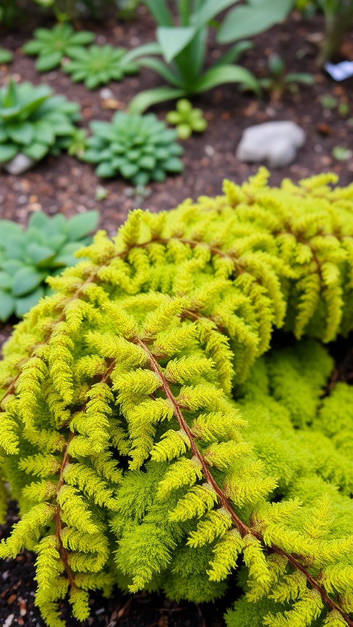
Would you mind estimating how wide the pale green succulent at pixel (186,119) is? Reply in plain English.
Looks like 5.7 cm.

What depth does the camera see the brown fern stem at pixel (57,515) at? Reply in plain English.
Somewhere near 61.5 cm.

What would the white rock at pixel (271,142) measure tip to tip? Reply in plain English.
Estimated 10.7 cm.

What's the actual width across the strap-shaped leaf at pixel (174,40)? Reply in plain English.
About 5.6 cm.

